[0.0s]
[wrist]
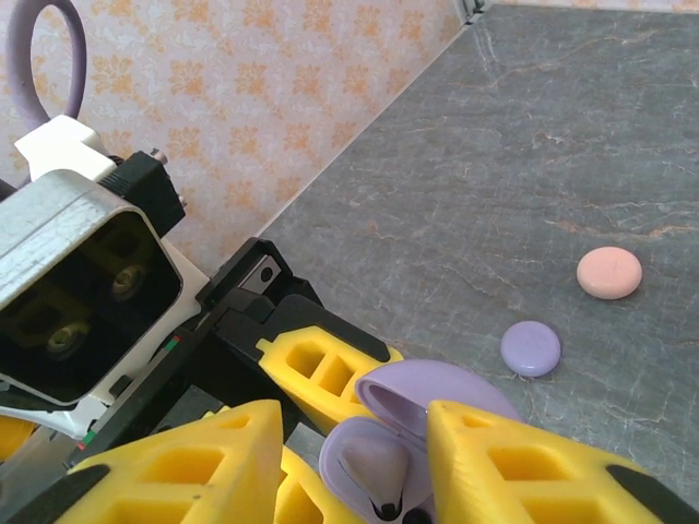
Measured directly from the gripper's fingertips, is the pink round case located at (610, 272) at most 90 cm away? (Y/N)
Y.
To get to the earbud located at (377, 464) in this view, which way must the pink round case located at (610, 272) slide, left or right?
left
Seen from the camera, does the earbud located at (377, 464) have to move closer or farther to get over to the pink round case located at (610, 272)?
farther
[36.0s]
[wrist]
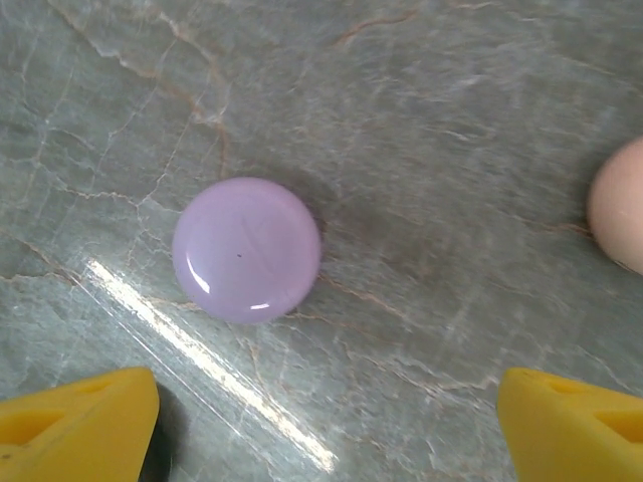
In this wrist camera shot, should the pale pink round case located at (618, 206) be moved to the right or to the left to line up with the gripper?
left
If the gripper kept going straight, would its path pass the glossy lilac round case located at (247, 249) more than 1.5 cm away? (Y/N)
Y.
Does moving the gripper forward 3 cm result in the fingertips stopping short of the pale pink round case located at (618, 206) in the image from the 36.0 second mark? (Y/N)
Y.
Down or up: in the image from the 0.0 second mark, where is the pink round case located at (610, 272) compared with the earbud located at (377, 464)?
up
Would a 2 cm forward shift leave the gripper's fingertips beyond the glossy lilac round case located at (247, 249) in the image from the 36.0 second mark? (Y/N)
N.
